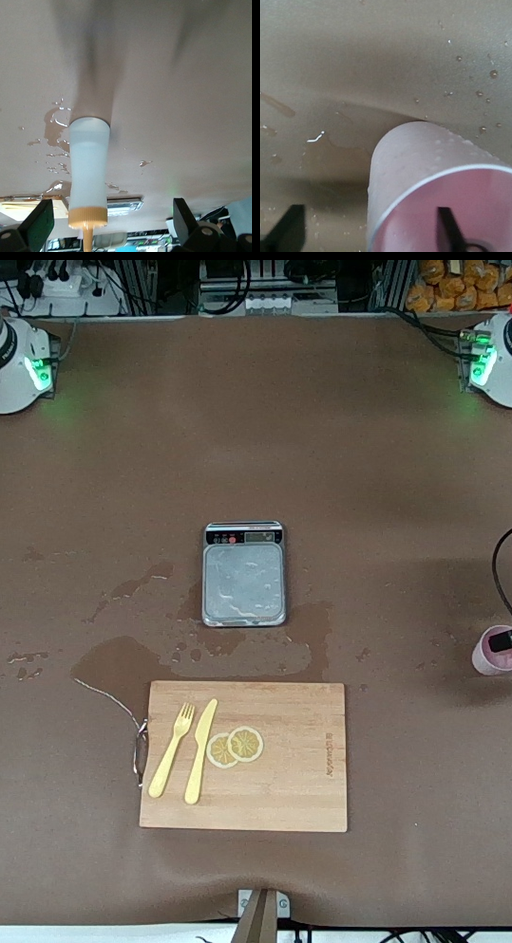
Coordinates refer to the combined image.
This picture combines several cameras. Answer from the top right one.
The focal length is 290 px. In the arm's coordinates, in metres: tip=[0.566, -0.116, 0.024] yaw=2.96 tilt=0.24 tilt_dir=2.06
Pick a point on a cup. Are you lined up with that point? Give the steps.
Cup: at (424, 160)
Spot straight below the gripper: (370, 228)
Error right in the picture ~ 0.020 m
Error up in the picture ~ 0.058 m
Picture right, in the arm's axes = (cos(yaw), sin(yaw)) = (cos(2.96), sin(2.96)) = (-0.984, 0.181)
Picture up, in the arm's axes = (-sin(yaw), cos(yaw)) = (-0.181, -0.984)
Move = error right * picture right + error up * picture up = 0.020 * (-0.984, 0.181) + 0.058 * (-0.181, -0.984) = (-0.030, -0.053) m
Target = tip + move = (0.566, -0.116) + (-0.030, -0.053) = (0.536, -0.169) m
Distance to move = sqrt((-0.030)**2 + (-0.053)**2) = 0.061 m
Lined up (within 0.02 m)? 0.061 >= 0.02, so no
